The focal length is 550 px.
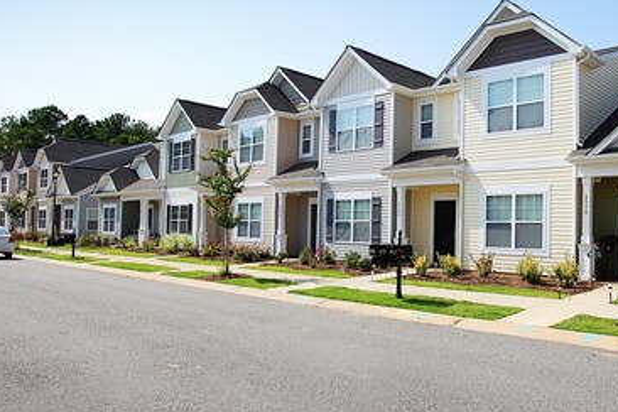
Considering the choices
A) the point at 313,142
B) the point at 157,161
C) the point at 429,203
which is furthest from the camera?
the point at 157,161

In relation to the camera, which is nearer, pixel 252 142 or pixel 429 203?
pixel 429 203

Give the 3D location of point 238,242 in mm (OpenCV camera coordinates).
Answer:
(-3409, 1853, 28828)

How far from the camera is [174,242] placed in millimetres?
31935

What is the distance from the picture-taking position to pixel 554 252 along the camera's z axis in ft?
52.0

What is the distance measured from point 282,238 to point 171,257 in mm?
6699

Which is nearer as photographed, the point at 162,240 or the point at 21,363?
the point at 21,363

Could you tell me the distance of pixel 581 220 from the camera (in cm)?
1584

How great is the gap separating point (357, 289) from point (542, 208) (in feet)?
21.6

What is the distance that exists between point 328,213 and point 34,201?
38285mm

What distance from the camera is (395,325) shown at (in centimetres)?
1039

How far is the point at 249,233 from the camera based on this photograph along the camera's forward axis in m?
28.5

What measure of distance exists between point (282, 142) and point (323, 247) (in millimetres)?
6311

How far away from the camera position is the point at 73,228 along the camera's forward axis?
4600cm

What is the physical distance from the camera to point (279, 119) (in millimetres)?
27059

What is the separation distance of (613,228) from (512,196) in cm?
331

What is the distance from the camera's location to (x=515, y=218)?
17052 mm

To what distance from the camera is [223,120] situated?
3008cm

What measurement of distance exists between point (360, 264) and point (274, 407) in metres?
14.8

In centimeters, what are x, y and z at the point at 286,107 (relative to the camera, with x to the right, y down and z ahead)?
(-99, -483, 2744)

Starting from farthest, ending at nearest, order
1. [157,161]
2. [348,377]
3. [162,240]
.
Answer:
[157,161] → [162,240] → [348,377]

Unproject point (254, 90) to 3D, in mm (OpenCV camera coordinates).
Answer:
(-2558, -5702, 27962)

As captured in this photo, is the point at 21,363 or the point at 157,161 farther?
the point at 157,161
